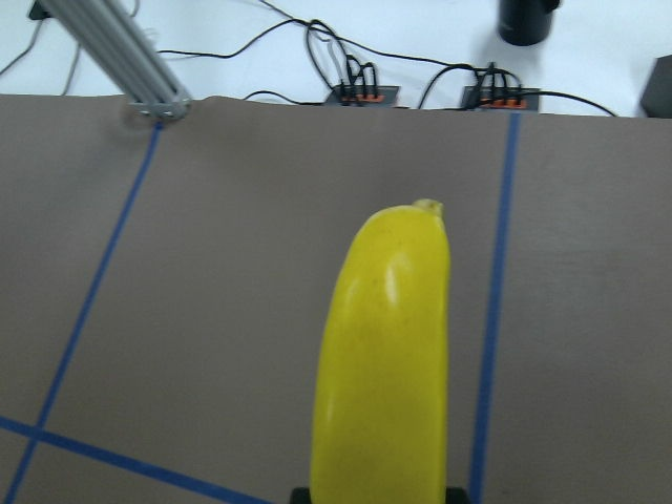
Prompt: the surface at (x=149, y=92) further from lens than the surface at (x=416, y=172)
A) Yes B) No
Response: A

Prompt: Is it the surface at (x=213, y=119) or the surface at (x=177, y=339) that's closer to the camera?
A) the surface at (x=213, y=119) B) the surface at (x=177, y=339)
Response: B

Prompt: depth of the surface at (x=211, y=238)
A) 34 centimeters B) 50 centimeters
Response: B

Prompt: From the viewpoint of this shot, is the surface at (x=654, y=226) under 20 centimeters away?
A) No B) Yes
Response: A

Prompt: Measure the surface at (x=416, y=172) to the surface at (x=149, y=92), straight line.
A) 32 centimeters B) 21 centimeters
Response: A

